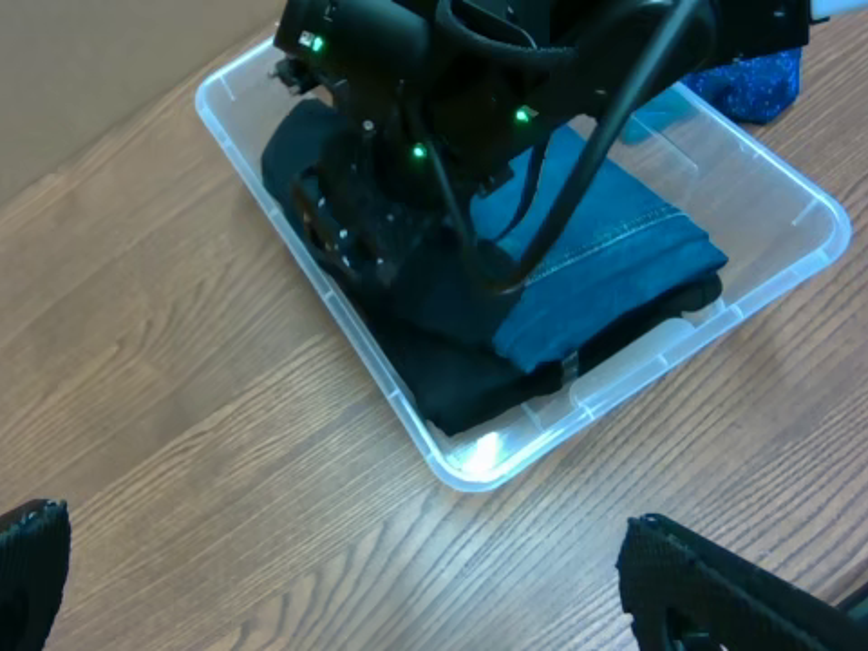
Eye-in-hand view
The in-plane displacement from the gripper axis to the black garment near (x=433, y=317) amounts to 2.2in right and 3.8in down.
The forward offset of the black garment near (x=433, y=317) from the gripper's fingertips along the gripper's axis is 11.3in.
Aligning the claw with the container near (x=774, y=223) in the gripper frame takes 10.5in right and 1.2in down.
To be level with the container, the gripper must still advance 11.3in.
